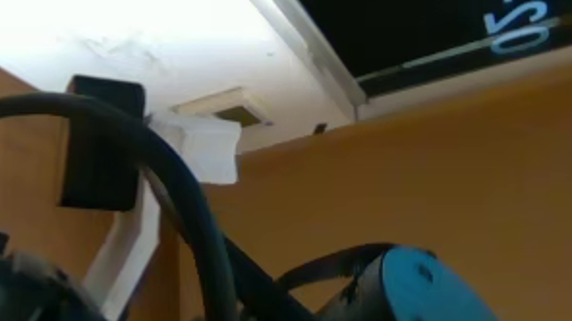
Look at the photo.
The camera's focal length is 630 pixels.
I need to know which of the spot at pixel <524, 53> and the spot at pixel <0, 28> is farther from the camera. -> The spot at pixel <524, 53>.
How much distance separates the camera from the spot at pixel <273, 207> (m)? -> Roughly 1.134m from the viewpoint.
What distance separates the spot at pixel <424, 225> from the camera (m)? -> 1.022m, roughly.
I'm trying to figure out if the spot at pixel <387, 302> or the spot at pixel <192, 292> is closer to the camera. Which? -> The spot at pixel <387, 302> is the nearer one.
